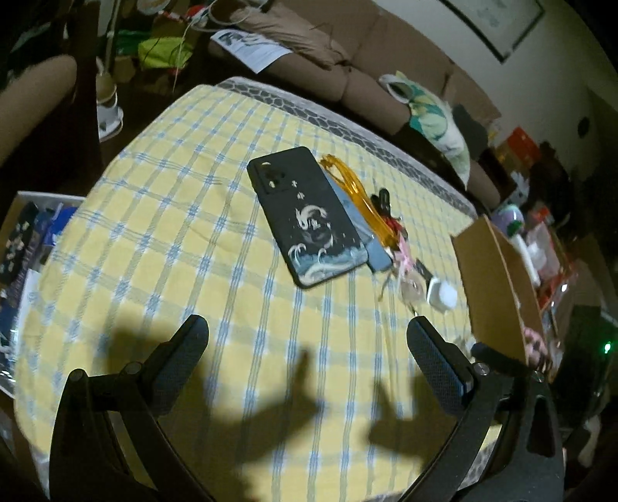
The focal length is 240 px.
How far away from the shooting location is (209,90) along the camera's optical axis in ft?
1.057

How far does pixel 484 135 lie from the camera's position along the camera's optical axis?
119.4 cm

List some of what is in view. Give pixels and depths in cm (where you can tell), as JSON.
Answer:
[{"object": "box", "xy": [498, 282], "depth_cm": 28.9}, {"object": "orange clip", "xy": [359, 193], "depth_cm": 29.0}, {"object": "blue-grey case", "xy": [367, 239]}, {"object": "yellow checked tablecloth", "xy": [174, 247], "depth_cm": 17.7}]

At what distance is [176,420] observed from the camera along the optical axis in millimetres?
114

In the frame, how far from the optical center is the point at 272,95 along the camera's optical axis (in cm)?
40.2

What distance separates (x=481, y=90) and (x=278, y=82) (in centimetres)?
147.5

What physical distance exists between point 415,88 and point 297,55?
717 mm

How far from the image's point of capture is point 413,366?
222mm

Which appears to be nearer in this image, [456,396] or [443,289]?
[456,396]

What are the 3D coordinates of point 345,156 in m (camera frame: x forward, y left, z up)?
(0.371, -0.064, 0.154)

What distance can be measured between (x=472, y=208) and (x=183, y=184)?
0.795m

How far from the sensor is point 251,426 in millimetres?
135

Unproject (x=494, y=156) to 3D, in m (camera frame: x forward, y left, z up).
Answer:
(1.262, -1.380, 0.685)

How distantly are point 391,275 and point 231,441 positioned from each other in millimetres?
243

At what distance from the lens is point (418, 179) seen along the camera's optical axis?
500mm

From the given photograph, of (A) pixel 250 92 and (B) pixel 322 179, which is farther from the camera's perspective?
(A) pixel 250 92

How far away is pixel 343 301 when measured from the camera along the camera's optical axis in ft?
0.742
